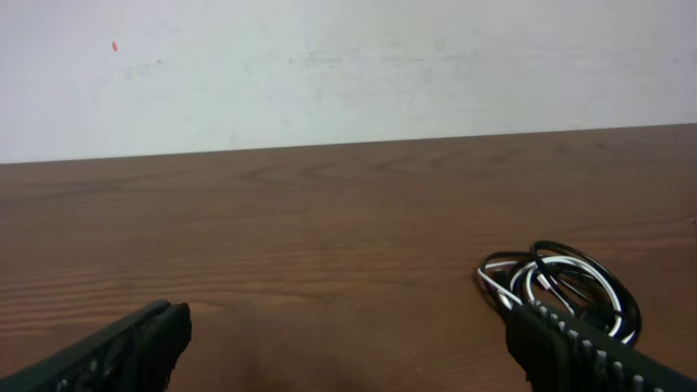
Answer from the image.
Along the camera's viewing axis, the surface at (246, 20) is 0.509 m out.
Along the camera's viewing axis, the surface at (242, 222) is 0.421 m out.
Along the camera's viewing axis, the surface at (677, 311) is 0.313 m out.
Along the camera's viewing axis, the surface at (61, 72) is 0.501 m out.
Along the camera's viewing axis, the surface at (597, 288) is 0.319 m out.
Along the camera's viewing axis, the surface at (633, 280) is 0.346 m out.
